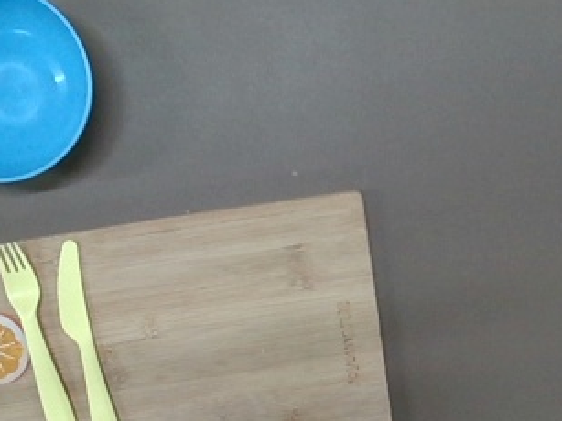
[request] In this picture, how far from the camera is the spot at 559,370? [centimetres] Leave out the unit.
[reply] 57
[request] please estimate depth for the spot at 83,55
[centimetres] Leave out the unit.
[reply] 50
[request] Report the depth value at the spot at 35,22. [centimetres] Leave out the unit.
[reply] 52
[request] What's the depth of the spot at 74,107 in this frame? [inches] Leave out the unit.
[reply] 21
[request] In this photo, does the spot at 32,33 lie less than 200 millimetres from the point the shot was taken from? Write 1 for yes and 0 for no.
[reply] 0
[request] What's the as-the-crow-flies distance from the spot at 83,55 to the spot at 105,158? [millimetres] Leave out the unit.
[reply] 86
